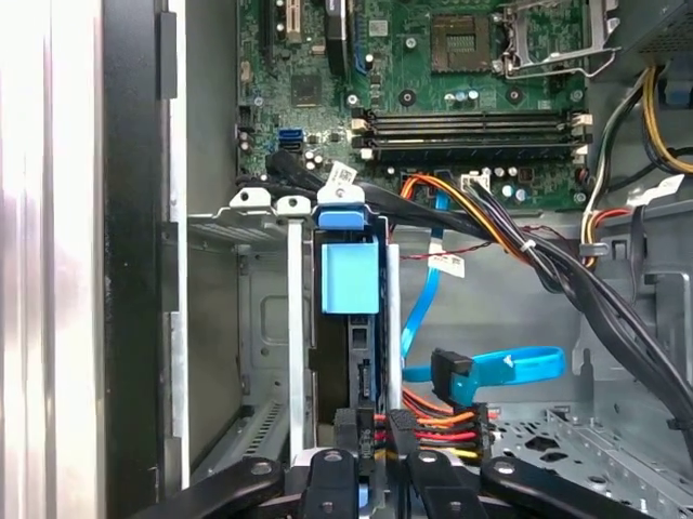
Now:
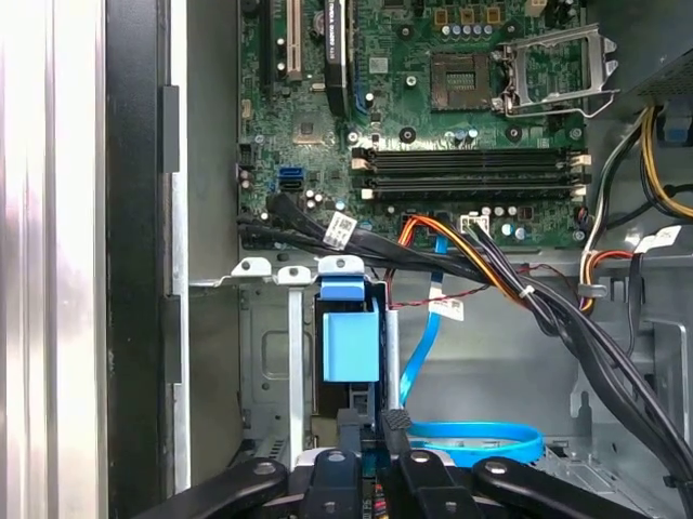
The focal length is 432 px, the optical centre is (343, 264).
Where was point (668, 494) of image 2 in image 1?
[672, 448]
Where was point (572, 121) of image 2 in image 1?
[573, 83]
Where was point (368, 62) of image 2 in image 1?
[368, 24]
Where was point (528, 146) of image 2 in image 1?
[529, 108]
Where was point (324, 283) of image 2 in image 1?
[323, 213]
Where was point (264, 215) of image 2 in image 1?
[264, 177]
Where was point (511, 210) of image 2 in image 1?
[512, 170]
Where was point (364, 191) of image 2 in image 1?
[363, 151]
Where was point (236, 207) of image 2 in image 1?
[235, 169]
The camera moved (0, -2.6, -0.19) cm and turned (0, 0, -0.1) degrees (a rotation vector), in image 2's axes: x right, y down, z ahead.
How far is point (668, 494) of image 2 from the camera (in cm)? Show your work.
In image 1: (672, 448)
Lens distortion: small
Corrected for the turn = (672, 448) rotated by (0, 0, 0.1) degrees = (672, 449)
Parallax in y = 449 − 494 = -45 px
Pixels from centre = 449 − 264 = 185 px
Depth = (focal length × move down − pixels from centre × move ahead) ÷ parallax = (432 × (-2.6) − 185 × (-0.19)) ÷ (-45) = (-1123.2 − (-35.15)) ÷ (-45) = -1088.05 ÷ (-45) = 24.2 cm
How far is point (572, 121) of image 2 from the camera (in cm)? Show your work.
In image 1: (573, 83)
Lens distortion: small
Corrected for the turn = (573, 83) rotated by (0, 0, 0.1) degrees = (573, 83)
Parallax in y = 83 − 121 = -38 px
Pixels from centre = 83 − 264 = -181 px
Depth = (focal length × move down − pixels from centre × move ahead) ÷ parallax = (432 × (-2.6) − (-181) × (-0.19)) ÷ (-38) = (-1123.2 − 34.39) ÷ (-38) = -1157.59 ÷ (-38) = 30.5 cm
